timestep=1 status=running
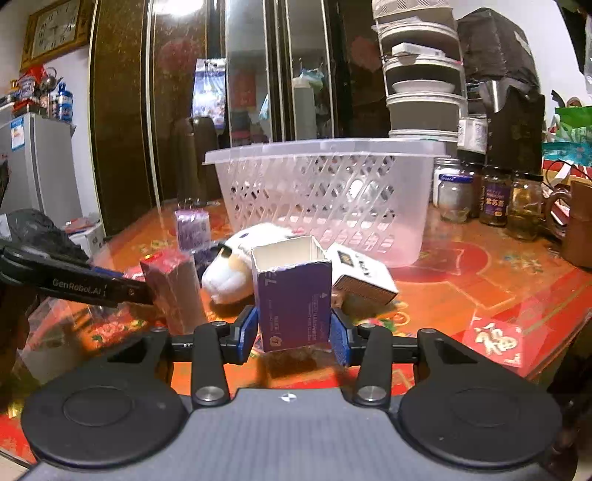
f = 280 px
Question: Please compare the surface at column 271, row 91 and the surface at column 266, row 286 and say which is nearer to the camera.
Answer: The surface at column 266, row 286.

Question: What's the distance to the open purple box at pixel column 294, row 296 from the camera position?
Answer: 0.121m.

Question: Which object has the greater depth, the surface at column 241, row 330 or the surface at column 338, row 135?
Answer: The surface at column 338, row 135.

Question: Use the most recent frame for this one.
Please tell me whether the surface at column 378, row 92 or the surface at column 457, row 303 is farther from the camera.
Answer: The surface at column 378, row 92.

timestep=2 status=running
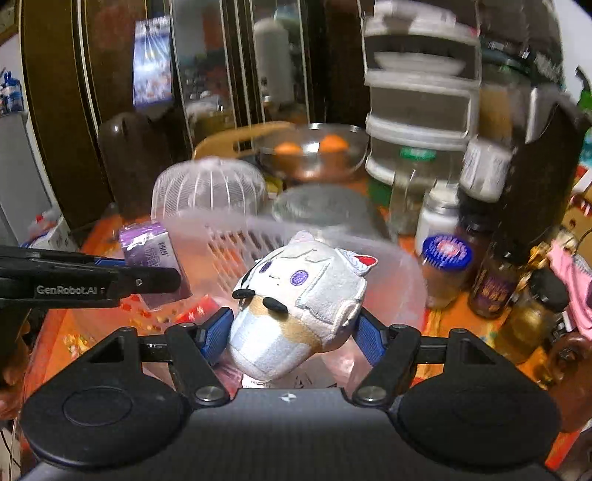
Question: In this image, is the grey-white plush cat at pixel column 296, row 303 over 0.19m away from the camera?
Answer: No.

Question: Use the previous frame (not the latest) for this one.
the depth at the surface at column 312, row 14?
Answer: 1.068m.

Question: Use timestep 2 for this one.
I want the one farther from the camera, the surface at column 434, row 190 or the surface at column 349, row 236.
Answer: The surface at column 434, row 190.

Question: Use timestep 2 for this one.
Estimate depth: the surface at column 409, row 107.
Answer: 0.410m.

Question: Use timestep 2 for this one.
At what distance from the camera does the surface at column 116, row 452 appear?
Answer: 0.031m.

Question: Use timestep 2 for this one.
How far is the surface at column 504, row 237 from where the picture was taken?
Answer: 0.259m.

